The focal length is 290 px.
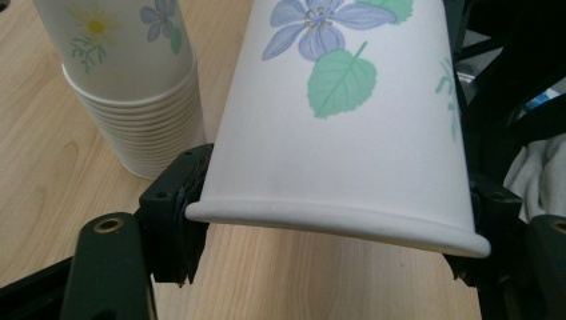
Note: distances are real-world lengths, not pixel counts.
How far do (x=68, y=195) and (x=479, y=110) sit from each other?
1.638ft

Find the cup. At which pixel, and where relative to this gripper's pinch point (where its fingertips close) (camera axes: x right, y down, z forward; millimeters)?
[334,120], offset (1, -10, -50)

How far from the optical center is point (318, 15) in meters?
0.07

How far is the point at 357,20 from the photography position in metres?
0.07

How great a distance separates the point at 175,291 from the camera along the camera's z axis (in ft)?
0.65

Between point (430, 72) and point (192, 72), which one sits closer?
point (430, 72)

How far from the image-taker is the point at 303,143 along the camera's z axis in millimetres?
61

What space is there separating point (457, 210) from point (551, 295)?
22 mm

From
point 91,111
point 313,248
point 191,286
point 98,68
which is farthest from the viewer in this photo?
point 313,248

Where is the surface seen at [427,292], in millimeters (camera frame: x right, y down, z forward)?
(113, 103, 224)

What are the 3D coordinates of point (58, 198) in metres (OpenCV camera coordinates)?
(-0.169, 0.028, 0.216)

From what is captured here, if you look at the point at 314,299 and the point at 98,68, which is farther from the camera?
the point at 314,299

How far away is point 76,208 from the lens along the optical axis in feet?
0.70

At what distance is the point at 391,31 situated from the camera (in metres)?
0.07

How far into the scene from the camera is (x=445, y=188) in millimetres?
61

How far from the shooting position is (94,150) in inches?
9.42

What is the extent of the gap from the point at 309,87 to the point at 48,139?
264mm

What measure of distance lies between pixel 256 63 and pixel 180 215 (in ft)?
0.14
